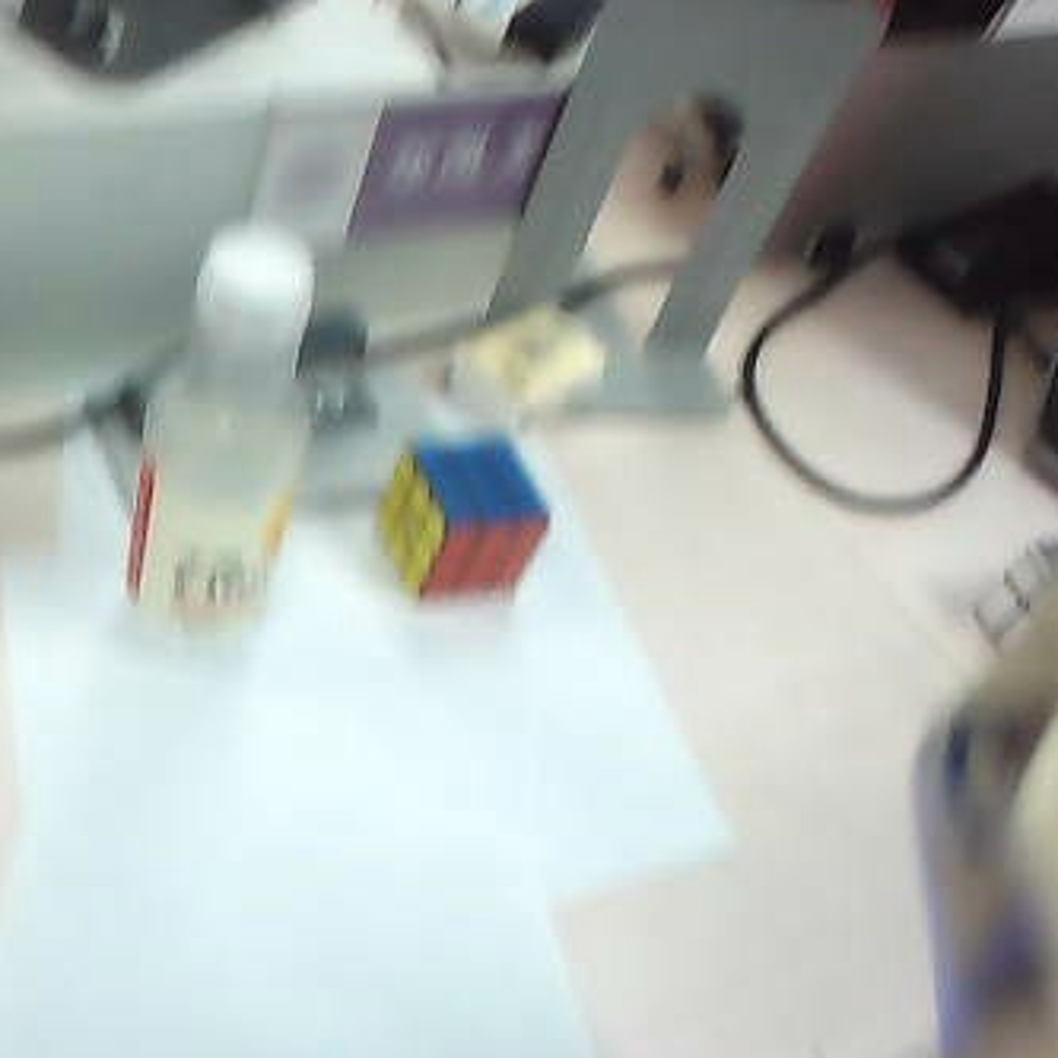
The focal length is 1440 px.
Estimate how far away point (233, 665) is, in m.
0.647
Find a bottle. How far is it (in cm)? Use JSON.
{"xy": [227, 417], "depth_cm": 54.3}
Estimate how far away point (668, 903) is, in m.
0.630
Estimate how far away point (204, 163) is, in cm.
64.6
